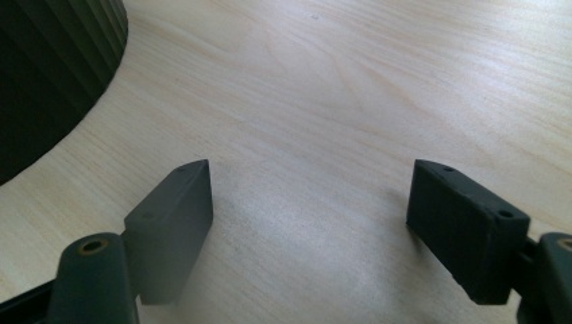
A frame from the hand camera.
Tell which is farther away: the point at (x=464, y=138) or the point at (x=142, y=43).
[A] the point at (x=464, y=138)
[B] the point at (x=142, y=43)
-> [B]
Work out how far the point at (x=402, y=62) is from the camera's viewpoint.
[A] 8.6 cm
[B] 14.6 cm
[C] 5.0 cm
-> [B]
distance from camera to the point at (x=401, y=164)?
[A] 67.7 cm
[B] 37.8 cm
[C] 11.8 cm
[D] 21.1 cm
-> [C]
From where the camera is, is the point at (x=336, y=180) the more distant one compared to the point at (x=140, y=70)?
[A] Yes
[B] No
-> [B]
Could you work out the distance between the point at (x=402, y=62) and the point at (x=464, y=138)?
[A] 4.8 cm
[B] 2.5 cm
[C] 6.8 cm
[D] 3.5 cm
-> [A]
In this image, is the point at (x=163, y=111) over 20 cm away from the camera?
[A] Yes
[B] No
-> [B]
